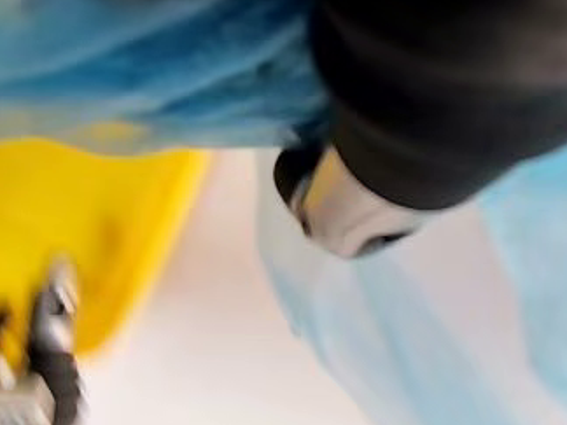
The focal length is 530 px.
In camera coordinates, the surface at x=478, y=322 has a depth of 328 mm.
As far as I can tell, the surface at x=401, y=278 is 327 mm from the camera.
In this image, the depth of the surface at x=28, y=406 is roughly 249 mm.
In the real scene, the surface at x=401, y=278 and the surface at x=478, y=322 are separated by 53 mm, point to point.
From where the picture was taken, the surface at x=184, y=7 is about 78 mm away.
From the lens, the surface at x=172, y=20 is about 78 mm away.
